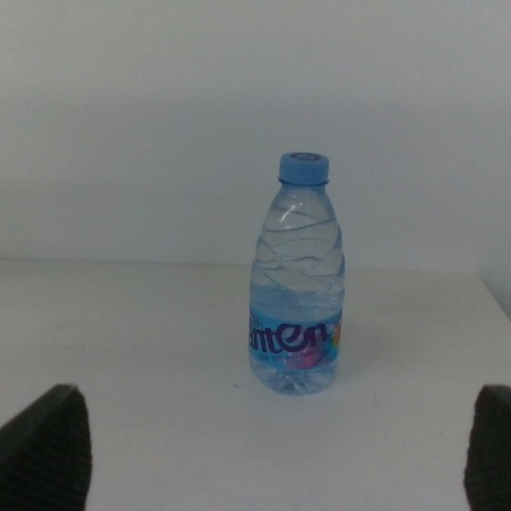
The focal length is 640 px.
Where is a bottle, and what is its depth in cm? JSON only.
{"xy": [298, 263], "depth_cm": 42.8}
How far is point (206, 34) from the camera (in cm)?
59.1
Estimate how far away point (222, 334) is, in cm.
54.0
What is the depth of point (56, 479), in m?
0.10
